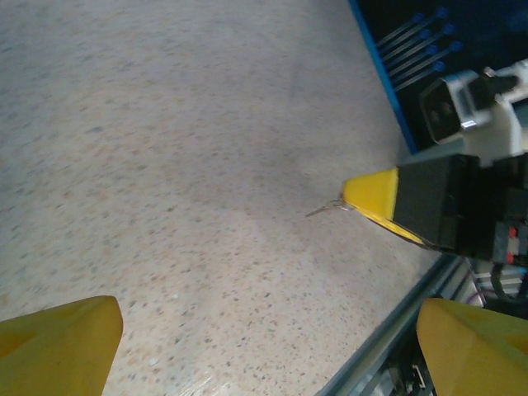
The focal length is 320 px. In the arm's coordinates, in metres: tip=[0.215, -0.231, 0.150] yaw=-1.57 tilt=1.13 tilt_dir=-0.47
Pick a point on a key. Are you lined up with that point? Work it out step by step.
Key: pixel (327, 208)
Where the gripper would land if lowered straight down: (104, 334)
Gap right in the picture: about 0.218 m
Gap up in the picture: about 0.148 m
Picture right, in the arm's axes = (cos(yaw), sin(yaw)) = (cos(-1.57), sin(-1.57)) = (0.001, -1.000)
Picture up, in the arm's axes = (-sin(yaw), cos(yaw)) = (1.000, 0.001)
Move = gap right * picture right + gap up * picture up = 0.218 * (0.001, -1.000) + 0.148 * (1.000, 0.001) = (0.148, -0.218) m
Target = tip + move = (0.215, -0.231) + (0.148, -0.218) = (0.363, -0.449) m
Length of the move = sqrt(0.148^2 + (-0.218)^2) = 0.263 m
Lined up (within 0.02 m)? 0.263 >= 0.02, so no
